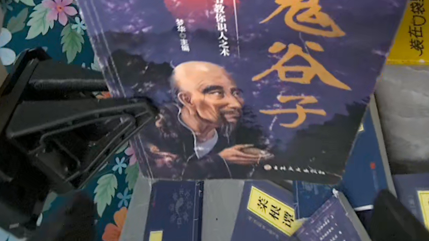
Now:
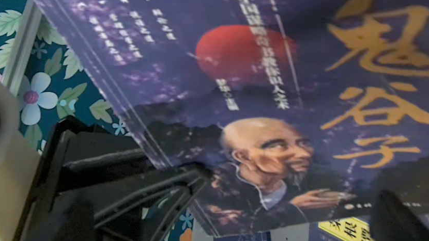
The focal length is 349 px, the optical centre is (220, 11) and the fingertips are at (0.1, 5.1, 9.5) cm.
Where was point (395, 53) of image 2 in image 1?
[308, 12]
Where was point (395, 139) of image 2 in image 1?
[308, 99]
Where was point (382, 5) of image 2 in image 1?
out of view
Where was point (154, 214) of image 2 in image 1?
[100, 141]
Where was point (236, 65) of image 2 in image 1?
[193, 8]
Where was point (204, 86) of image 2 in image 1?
[165, 23]
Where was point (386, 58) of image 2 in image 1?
[302, 16]
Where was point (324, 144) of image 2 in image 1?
[253, 97]
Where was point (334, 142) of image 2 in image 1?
[261, 95]
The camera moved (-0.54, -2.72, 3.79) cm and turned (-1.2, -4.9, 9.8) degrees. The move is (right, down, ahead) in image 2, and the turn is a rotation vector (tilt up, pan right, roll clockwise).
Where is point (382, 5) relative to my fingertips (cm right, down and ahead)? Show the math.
Same point in image 1: out of view, so can't triangulate
Estimated depth ≈ 8.7 cm
Right of the camera = (x - centre x) × depth / focal length = (382 - 220) × 8.7 / 349 = 4.0 cm
Down from the camera = (y - centre y) × depth / focal length = (5 - 11) × 8.7 / 349 = -0.1 cm
Offset = (right, down, depth) - fingertips = (4.0, -0.1, 8.7) - (0.1, 5.1, 9.5) = (3.9, -5.2, -0.8) cm
Between the fingers? no
